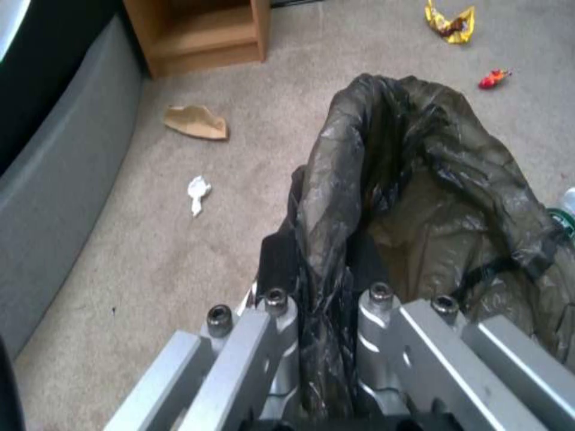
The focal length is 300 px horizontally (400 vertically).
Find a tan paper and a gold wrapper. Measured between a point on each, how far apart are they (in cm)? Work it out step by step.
Tan paper: at (196, 121), depth ≈ 81.9 cm
Gold wrapper: at (458, 30), depth ≈ 86.6 cm
Offset across the image ≈ 78.7 cm
Depth offset = 86.6 − 81.9 = 4.7 cm
Distance = √(offset across the image² + depth offset²) = √(78.7² + 4.7²) = 78.8 cm
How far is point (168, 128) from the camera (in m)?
0.867
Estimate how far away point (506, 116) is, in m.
0.687
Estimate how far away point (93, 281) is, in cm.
64.6
